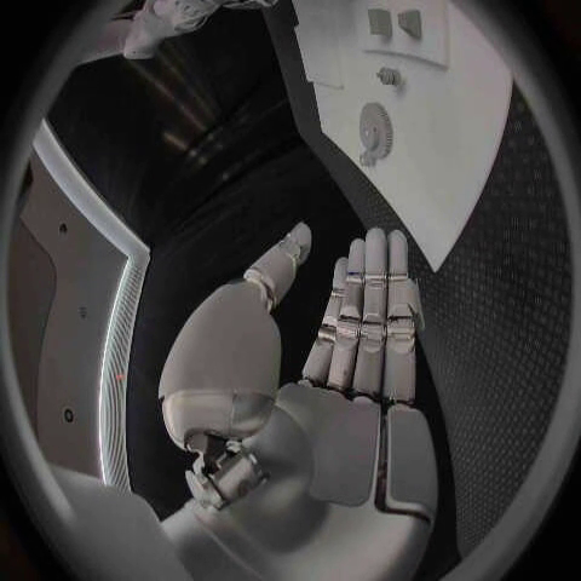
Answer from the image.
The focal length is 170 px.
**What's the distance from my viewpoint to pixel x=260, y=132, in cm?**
102.0 cm.

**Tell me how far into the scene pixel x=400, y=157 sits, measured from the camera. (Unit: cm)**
14.6 cm.

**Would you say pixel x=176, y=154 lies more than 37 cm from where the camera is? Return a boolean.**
True

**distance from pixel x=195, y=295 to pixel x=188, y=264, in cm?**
29.0 cm.

